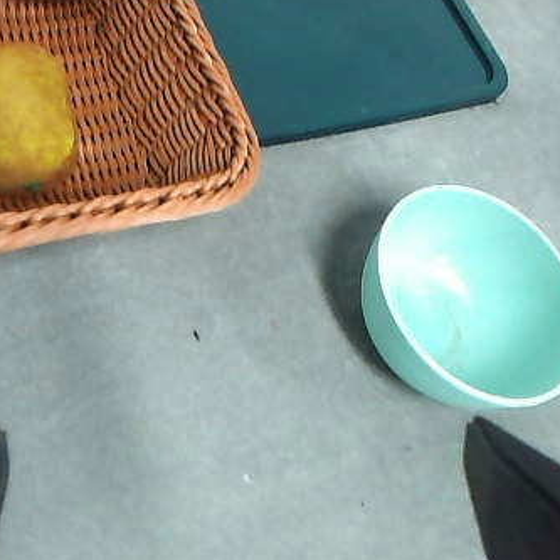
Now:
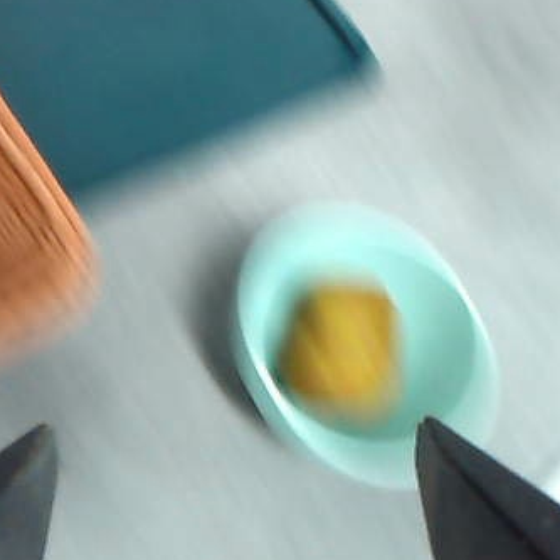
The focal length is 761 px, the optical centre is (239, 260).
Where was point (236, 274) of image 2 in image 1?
[362, 231]
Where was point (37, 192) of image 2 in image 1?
[227, 107]
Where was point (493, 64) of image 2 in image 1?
out of view
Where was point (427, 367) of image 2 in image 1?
[524, 338]
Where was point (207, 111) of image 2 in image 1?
[358, 96]
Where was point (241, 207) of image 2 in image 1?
[375, 179]
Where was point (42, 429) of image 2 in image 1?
on the gripper
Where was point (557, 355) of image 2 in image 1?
out of view
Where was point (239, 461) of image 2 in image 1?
[344, 379]
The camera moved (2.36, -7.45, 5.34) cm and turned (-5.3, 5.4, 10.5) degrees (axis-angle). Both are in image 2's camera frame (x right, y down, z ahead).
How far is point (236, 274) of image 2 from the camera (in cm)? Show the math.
Match in image 1: (362, 231)
Lens distortion: small
Corrected for the turn = (362, 231) rotated by (5.3, -5.4, -10.5) degrees = (277, 146)
Disparity in y = 146 − 274 = -128 px
Pixels from centre = 146 − 260 = -114 px
Depth = (focal length × move down − pixels from centre × move ahead) ÷ disparity = (761 × (-7.45) − (-114) × 5.34) ÷ (-128) = (-5669.45 − (-608.76)) ÷ (-128) = -5060.69 ÷ (-128) = 39.5 cm
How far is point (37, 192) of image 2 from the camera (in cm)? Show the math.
Match in image 1: (227, 107)
Lens distortion: small
Corrected for the turn = (227, 107) rotated by (5.3, -5.4, -10.5) degrees = (119, 43)
Disparity in y = 43 − 192 = -149 px
Pixels from centre = 43 − 260 = -217 px
Depth = (focal length × move down − pixels from centre × move ahead) ÷ disparity = (761 × (-7.45) − (-217) × 5.34) ÷ (-149) = (-5669.45 − (-1158.78)) ÷ (-149) = -4510.67 ÷ (-149) = 30.3 cm
